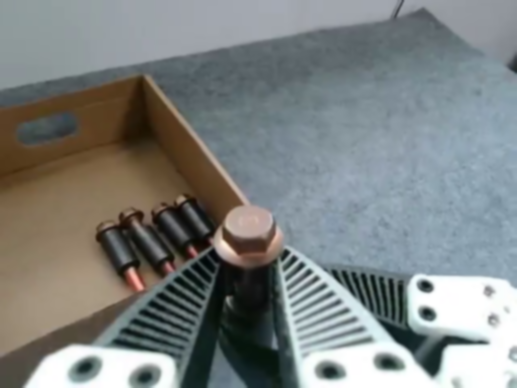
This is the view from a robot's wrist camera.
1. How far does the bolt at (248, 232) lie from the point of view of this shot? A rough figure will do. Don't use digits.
eleven centimetres
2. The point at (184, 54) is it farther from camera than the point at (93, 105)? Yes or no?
yes
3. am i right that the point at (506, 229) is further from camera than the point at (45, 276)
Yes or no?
yes
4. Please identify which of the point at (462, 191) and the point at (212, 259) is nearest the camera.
the point at (212, 259)
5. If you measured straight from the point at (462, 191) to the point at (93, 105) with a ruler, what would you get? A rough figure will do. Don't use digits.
thirty-six centimetres
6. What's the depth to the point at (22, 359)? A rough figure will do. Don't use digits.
eighteen centimetres
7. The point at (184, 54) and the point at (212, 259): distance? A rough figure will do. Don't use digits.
forty centimetres
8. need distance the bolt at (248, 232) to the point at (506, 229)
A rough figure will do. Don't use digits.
thirty-four centimetres
